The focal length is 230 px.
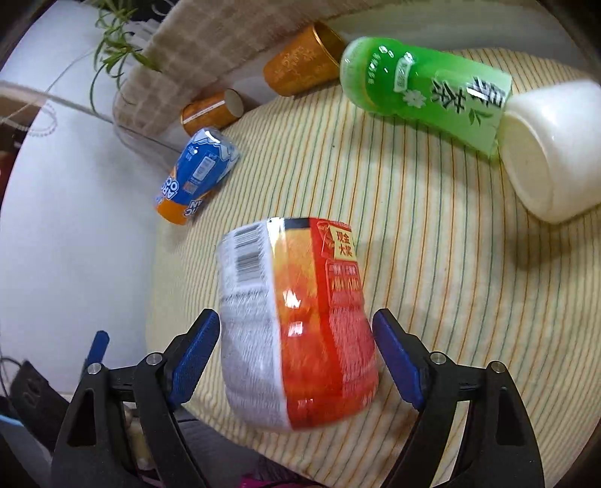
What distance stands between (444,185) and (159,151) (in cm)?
54.9

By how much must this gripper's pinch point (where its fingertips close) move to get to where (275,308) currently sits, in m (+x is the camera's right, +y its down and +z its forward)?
(-0.009, -0.013, -0.039)

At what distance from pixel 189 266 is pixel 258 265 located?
0.748 feet

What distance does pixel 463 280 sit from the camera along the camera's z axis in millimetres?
109

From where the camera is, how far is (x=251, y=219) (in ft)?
0.751

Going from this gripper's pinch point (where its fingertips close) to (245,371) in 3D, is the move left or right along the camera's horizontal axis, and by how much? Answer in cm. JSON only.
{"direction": "left", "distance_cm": 2.3}

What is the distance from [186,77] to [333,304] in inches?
14.01

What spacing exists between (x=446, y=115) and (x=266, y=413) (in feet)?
0.581

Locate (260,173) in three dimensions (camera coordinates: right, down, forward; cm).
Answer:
(-3.9, -8.1, 23.7)

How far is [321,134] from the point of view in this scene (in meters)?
0.196

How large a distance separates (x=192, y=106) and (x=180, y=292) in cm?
28.4

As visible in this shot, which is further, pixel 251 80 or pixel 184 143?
pixel 184 143

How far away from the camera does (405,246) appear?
5.34 inches

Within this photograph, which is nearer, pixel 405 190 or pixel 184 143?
pixel 405 190

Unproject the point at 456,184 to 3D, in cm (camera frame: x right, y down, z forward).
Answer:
(10.5, -4.2, 12.0)

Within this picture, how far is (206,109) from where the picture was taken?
0.276 m

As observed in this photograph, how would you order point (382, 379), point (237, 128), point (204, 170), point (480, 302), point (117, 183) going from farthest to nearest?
point (117, 183) → point (237, 128) → point (204, 170) → point (382, 379) → point (480, 302)

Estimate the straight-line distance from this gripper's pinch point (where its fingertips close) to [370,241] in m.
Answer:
0.068

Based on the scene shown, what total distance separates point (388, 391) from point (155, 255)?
43.1 centimetres

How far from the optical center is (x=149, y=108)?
0.983 feet

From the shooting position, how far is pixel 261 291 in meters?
0.093

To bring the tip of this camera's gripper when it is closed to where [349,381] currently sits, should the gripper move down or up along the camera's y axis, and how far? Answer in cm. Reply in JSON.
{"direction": "down", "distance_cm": 1.8}

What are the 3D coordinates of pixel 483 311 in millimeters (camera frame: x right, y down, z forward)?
(108, 36, 97)

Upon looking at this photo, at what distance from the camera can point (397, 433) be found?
106 mm

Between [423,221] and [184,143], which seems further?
[184,143]

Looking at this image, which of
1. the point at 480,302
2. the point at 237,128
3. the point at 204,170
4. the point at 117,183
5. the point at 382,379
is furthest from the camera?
the point at 117,183

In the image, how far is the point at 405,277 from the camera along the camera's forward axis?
0.132 m
